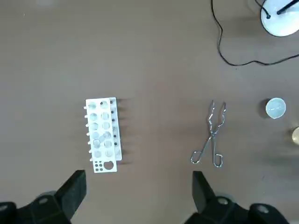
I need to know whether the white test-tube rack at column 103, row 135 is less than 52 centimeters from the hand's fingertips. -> Yes
